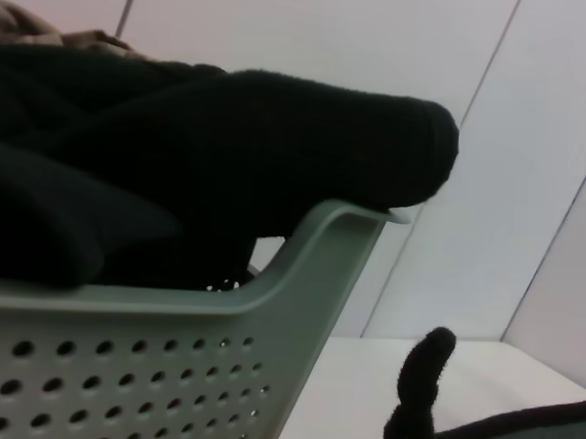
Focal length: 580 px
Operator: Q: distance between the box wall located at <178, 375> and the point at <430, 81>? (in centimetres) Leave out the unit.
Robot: 45.6
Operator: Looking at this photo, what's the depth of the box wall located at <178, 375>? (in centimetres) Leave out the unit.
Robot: 16.8
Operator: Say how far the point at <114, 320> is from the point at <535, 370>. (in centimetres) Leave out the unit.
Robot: 88.4
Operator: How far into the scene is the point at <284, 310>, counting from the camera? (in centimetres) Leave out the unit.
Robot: 19.0
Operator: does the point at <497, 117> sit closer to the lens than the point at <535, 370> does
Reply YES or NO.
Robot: YES.
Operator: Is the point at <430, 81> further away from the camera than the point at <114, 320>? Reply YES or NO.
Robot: YES.
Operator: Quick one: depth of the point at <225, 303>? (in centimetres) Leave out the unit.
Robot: 16.0
